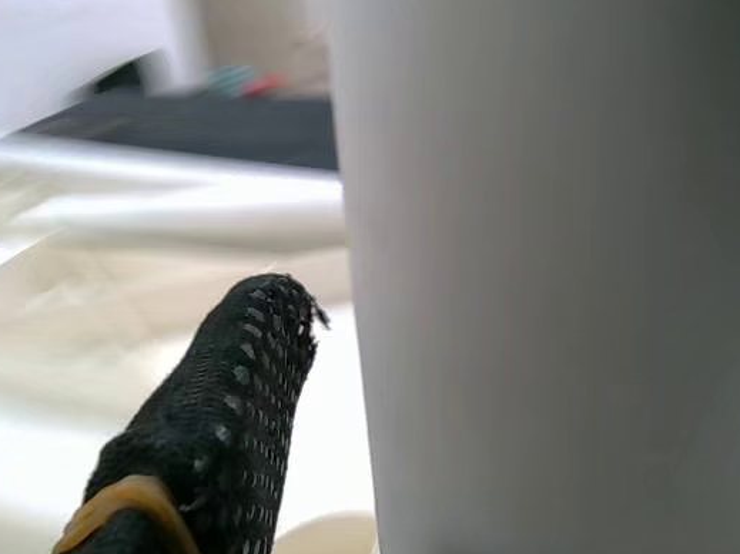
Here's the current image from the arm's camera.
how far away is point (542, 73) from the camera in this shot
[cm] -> 5.2 centimetres.
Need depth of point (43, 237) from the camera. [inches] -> Looks like 15.5 inches.
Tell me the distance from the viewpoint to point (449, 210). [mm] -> Somewhere near 61 millimetres.
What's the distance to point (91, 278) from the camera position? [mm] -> Its depth is about 362 millimetres.
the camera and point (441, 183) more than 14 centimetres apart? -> no
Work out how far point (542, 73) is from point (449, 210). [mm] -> Just about 16 millimetres.
